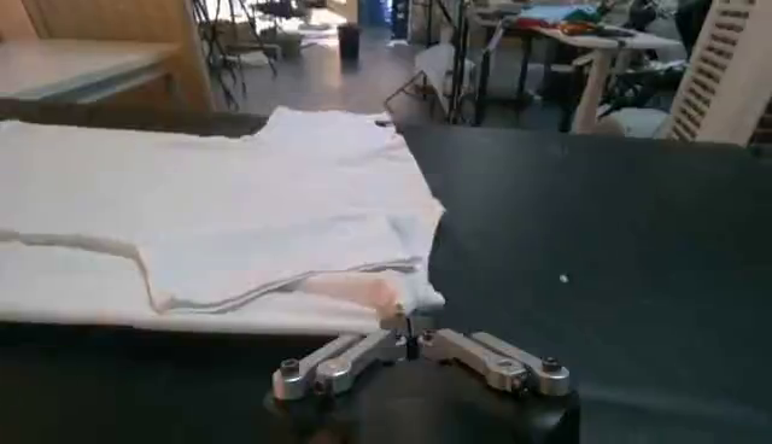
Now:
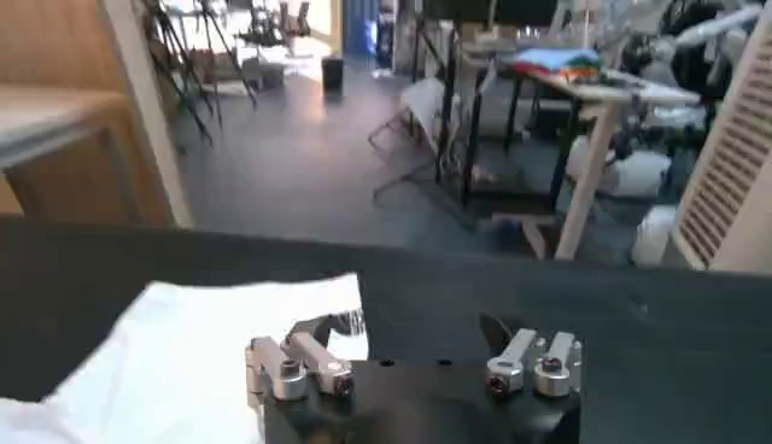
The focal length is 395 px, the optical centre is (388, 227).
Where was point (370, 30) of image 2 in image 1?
[386, 2]
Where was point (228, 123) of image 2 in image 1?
[251, 90]
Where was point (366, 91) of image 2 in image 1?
[381, 59]
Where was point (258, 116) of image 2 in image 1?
[279, 83]
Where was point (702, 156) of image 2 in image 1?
[677, 94]
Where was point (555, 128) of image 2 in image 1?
[566, 90]
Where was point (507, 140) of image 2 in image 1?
[517, 105]
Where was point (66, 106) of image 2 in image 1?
[138, 54]
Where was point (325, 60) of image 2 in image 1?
[341, 27]
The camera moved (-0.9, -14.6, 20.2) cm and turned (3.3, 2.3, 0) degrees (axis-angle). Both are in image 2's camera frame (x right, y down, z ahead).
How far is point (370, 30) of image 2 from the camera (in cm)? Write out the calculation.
Same point in image 1: (386, 2)
Lens distortion: small
Corrected for the turn = (386, 2) rotated by (-3.3, -2.3, 0) degrees = (370, 31)
Parallax in y = 31 − 30 = 1 px, too small to triangulate
Estimated depth ≈ 638.9 cm
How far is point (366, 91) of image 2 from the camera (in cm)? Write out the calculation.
Same point in image 1: (381, 59)
Lens distortion: small
Corrected for the turn = (381, 59) rotated by (-3.3, -2.3, 0) degrees = (365, 85)
Parallax in y = 85 − 91 = -6 px, too small to triangulate
Estimated depth ≈ 491.9 cm
